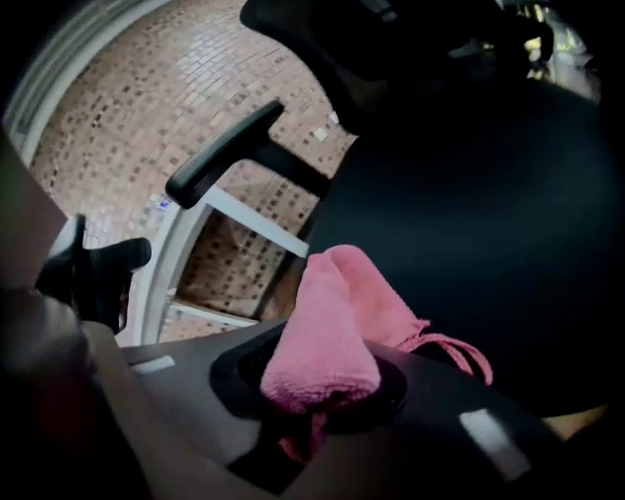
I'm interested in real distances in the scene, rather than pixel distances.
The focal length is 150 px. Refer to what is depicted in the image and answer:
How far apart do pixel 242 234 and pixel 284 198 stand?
0.380m

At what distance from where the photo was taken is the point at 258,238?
3.254 feet

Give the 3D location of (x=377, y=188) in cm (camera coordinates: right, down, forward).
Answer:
(8.1, -7.6, 16.9)

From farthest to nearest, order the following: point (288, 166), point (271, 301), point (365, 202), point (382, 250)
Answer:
1. point (271, 301)
2. point (288, 166)
3. point (365, 202)
4. point (382, 250)

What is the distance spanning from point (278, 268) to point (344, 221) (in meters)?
1.021

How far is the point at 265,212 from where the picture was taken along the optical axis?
3.161 feet

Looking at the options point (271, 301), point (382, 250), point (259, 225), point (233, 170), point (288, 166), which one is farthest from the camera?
point (271, 301)

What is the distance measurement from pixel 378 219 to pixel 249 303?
117.5cm

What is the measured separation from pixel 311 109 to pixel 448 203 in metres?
1.341

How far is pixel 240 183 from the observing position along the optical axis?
0.829 metres

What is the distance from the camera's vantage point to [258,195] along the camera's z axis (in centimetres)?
90.7

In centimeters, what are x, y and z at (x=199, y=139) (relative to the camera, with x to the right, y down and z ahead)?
(-65.8, -64.2, 62.2)

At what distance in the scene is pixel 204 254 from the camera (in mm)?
828

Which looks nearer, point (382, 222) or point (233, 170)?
point (382, 222)

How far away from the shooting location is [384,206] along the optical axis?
0.484ft

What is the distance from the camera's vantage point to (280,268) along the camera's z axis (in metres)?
1.143

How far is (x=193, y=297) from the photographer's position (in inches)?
33.02

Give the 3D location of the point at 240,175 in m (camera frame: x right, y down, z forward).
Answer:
(-0.448, -0.458, 0.815)

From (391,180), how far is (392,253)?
0.336 ft

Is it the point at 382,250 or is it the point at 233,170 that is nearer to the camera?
the point at 382,250

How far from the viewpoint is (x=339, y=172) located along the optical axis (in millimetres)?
264

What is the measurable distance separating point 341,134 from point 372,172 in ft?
4.224

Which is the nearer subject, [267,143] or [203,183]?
[203,183]
